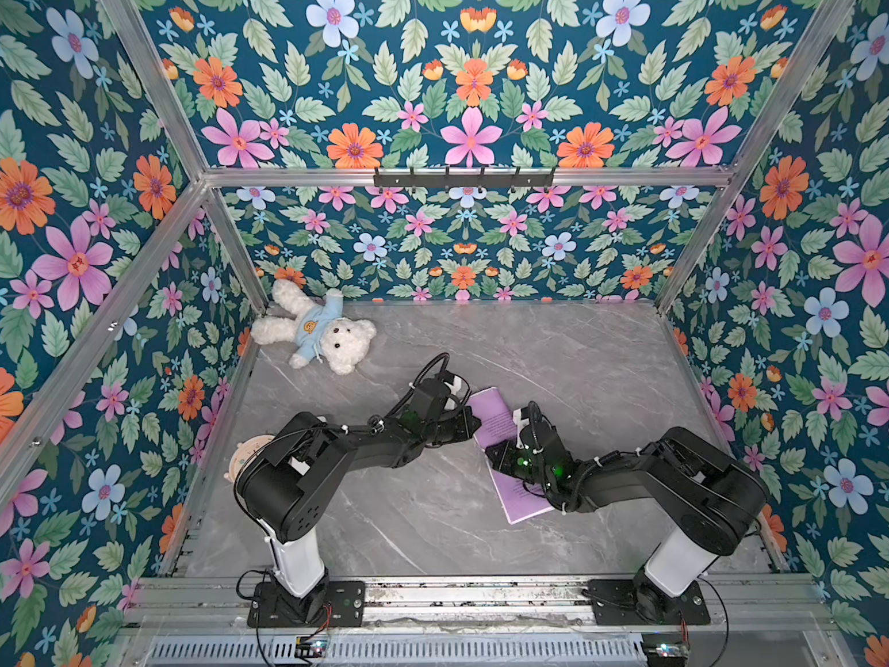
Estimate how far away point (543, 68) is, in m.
0.795
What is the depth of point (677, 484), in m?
0.491
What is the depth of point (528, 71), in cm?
79.7
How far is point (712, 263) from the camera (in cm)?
105.2
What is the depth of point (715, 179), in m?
0.950
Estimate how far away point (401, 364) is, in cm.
107.4
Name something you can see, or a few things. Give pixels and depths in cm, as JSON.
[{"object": "white teddy bear blue shirt", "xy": [318, 328], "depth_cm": 105.5}, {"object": "black hook rail on frame", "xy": [412, 180], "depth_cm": 93.2}, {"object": "aluminium front mounting rail", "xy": [159, 606], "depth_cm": 76.3}]
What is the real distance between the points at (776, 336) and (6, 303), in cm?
129.8
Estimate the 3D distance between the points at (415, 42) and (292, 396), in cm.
79.4
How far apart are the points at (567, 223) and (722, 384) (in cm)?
54.6
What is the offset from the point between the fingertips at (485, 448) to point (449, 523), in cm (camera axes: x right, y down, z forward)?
-8.0, 12.8, -9.2
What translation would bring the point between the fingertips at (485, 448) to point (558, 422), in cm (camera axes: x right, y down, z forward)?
17.6, -5.0, 4.2
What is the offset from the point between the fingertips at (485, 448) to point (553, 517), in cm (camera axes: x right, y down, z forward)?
13.0, 11.9, -8.6
